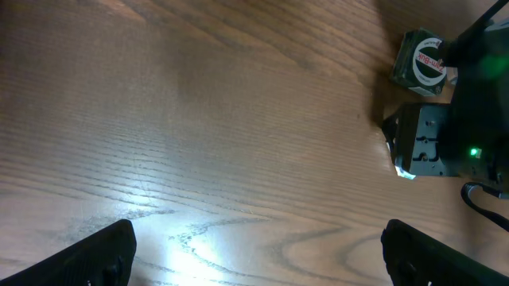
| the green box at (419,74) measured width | 62 mm |
